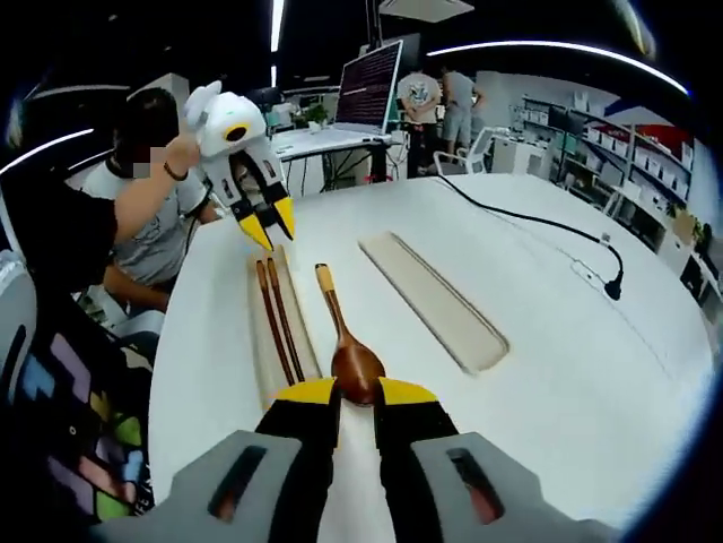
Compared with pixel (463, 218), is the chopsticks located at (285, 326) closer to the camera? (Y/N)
Y.
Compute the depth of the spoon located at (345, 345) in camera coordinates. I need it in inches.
7.4 inches.
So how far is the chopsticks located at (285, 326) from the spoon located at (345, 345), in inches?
2.5 inches.
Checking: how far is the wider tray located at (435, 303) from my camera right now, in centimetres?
22.9 centimetres.
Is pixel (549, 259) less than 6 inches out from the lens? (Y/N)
N.
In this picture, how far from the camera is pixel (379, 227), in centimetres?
36.1 centimetres.
